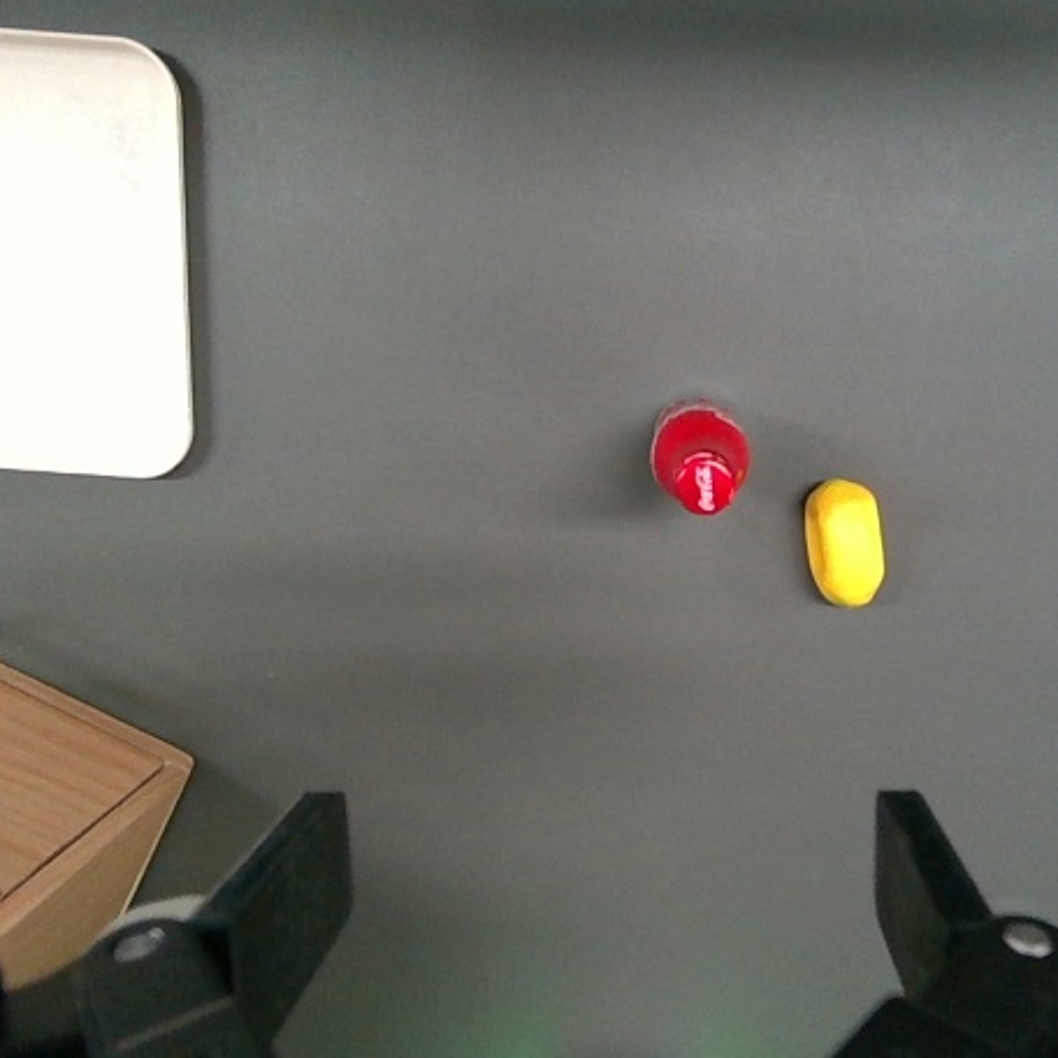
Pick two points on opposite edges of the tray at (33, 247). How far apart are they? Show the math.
Real span ~ 26.9 cm
Opposite edges: (55, 33), (55, 472)
Apparent span = 472 - 33 = 439 px
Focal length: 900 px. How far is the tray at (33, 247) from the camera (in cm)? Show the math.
Distance = focal length * real span / apparent span = 900 * 26.9 / 439 = 55.1 cm
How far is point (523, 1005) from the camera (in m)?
0.659
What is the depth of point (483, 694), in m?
0.612
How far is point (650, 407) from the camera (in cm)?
57.4
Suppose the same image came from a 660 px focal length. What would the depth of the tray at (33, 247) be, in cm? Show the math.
Distance = focal length * real span / apparent span = 660 * 26.9 / 439 = 40.4 cm
